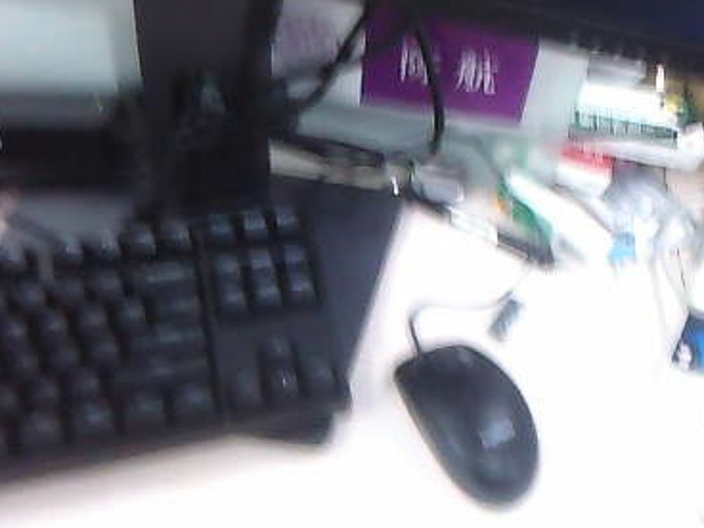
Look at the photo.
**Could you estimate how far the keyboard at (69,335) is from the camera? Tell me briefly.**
The keyboard at (69,335) is at a depth of 49.1 cm.

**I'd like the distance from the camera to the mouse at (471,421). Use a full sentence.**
The photo places the mouse at (471,421) at a depth of 48.1 cm.

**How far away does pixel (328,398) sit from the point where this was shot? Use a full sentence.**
In this image, the depth of pixel (328,398) is roughly 48.0 cm.

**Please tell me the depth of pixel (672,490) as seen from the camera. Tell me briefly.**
The photo places pixel (672,490) at a depth of 49.1 cm.

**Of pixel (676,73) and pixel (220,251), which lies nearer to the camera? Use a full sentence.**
Looking at pixel (676,73) and pixel (220,251), the camera sits closer to pixel (676,73).

